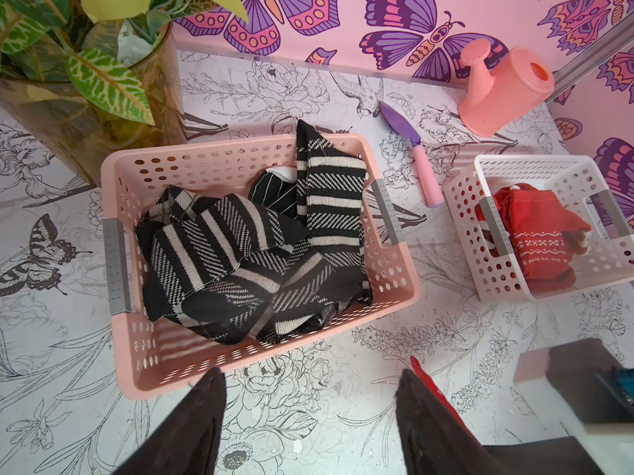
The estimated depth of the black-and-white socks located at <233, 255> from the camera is 0.278 m.
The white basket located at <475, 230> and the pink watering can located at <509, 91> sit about 0.251 m from each other.
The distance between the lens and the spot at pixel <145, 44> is 0.207 m.
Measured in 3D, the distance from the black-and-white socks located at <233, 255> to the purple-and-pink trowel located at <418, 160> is 0.343 m.
